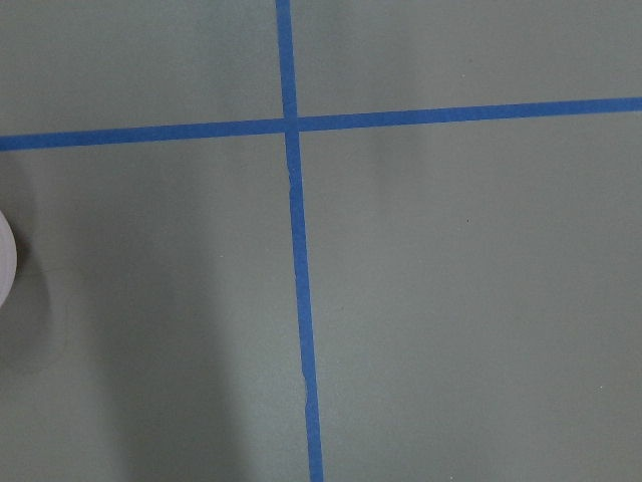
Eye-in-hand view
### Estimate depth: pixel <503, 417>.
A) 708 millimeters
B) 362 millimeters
B) 362 millimeters

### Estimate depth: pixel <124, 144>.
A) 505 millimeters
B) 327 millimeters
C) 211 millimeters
B) 327 millimeters

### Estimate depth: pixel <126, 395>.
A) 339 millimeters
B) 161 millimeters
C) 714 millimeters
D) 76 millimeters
A) 339 millimeters

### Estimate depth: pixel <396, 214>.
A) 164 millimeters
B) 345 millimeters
B) 345 millimeters

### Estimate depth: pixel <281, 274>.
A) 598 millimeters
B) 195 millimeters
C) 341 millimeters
C) 341 millimeters

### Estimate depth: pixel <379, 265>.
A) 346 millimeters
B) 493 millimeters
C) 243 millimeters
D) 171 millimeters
A) 346 millimeters

